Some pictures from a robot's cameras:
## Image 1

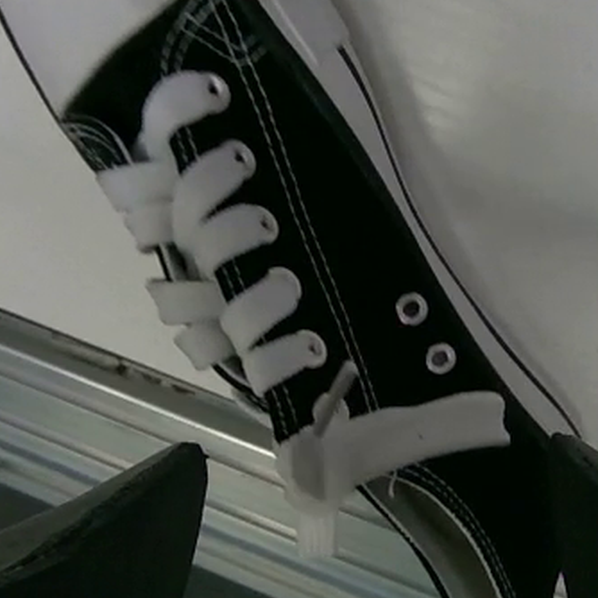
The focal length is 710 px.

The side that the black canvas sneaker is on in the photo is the left.
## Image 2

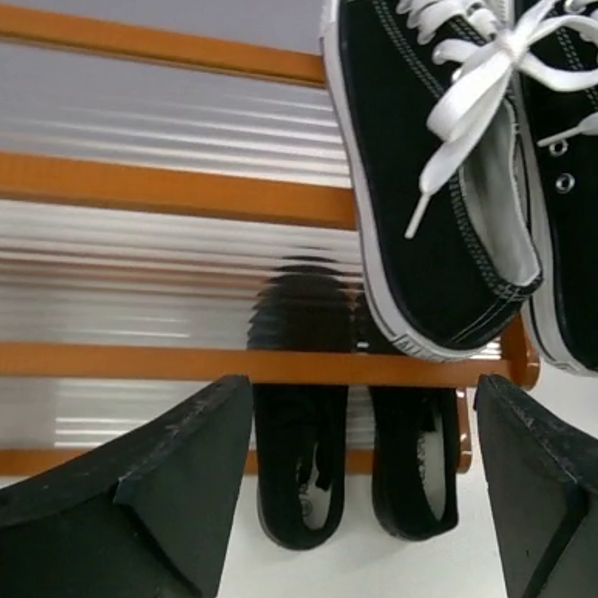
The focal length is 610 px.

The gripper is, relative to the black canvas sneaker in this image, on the left.
